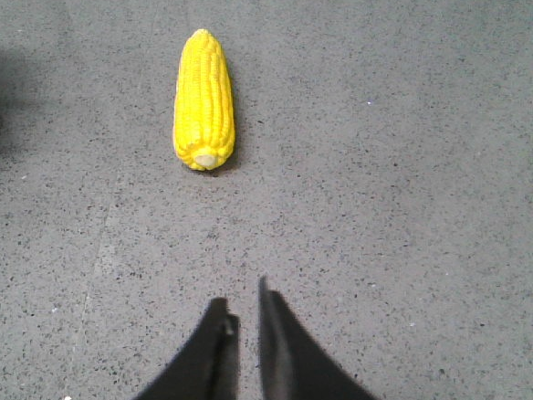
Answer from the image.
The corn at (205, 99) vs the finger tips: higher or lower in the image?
Higher.
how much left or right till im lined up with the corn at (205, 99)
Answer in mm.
Left: 32 mm.
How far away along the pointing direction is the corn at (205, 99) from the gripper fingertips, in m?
Around 0.29 m.
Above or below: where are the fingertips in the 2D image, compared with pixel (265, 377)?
Above.
